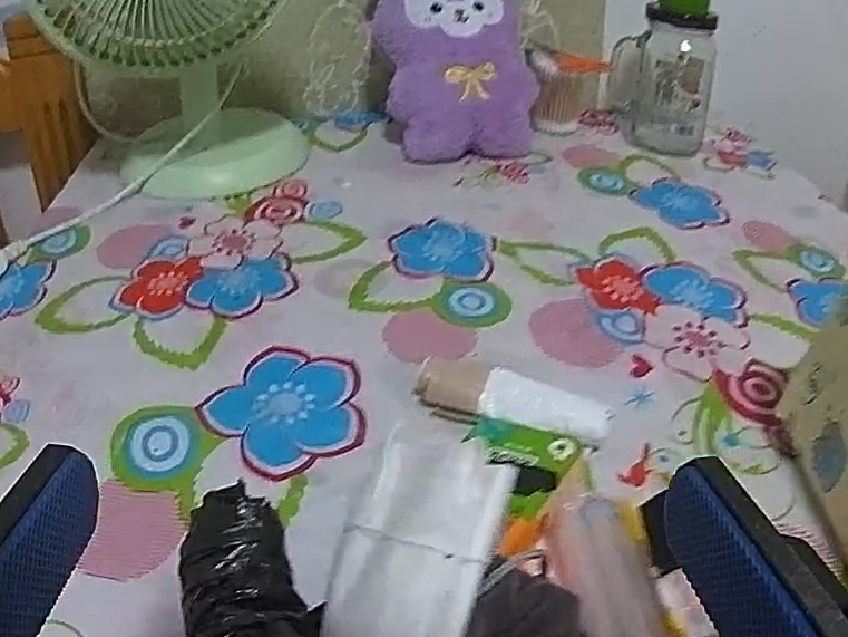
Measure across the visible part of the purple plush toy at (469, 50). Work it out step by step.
Real span ≈ 11.9 cm
Edge pixels: (394, 67), (520, 40)
Apparent span = √((520 - 394)² + (67 - 40)²) = 129 px
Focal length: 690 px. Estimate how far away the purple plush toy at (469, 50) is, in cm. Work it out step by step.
Depth = focal length × real span / apparent span = 690 × 11.9 / 129 = 63.7 cm
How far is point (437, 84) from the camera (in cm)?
58.2
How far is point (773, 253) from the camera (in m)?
0.461
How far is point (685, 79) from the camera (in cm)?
58.3
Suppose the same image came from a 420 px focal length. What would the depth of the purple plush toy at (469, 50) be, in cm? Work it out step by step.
Depth = focal length × real span / apparent span = 420 × 11.9 / 129 = 38.7 cm
